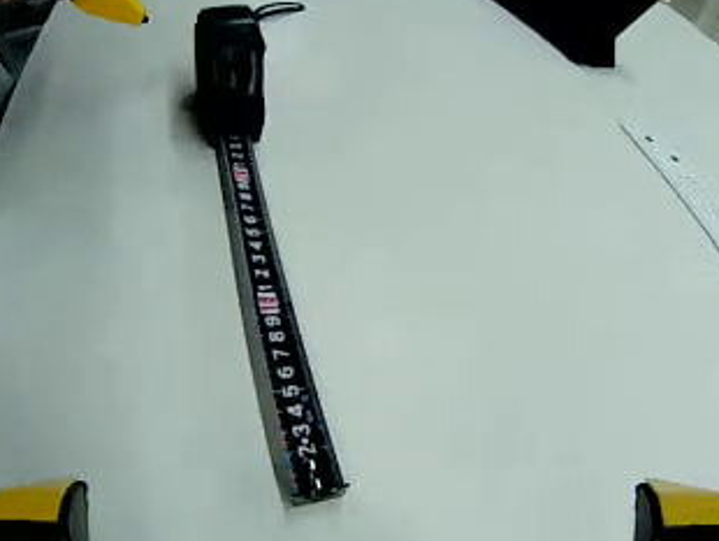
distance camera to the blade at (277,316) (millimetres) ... 249
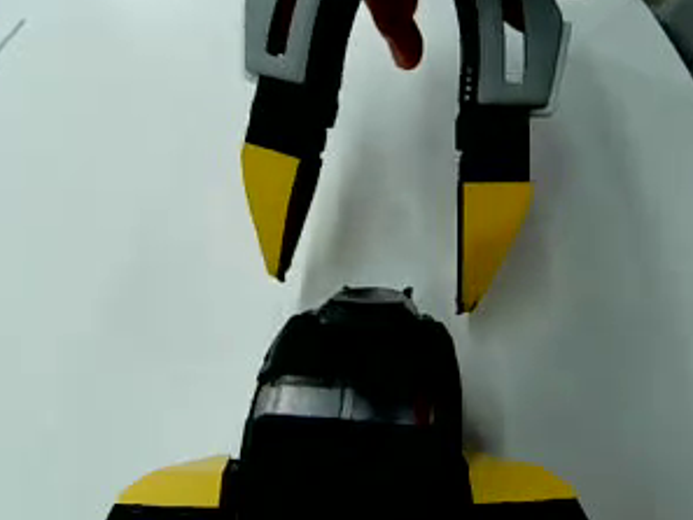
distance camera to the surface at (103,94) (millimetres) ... 290
